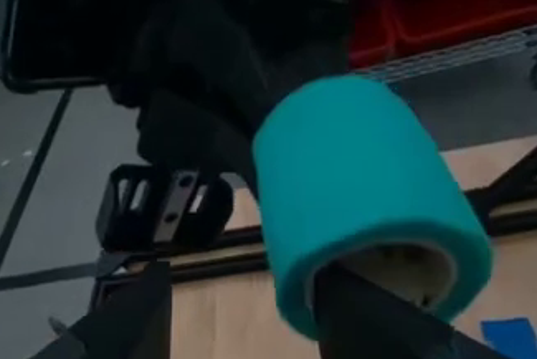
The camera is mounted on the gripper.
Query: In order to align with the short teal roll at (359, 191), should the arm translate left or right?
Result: right
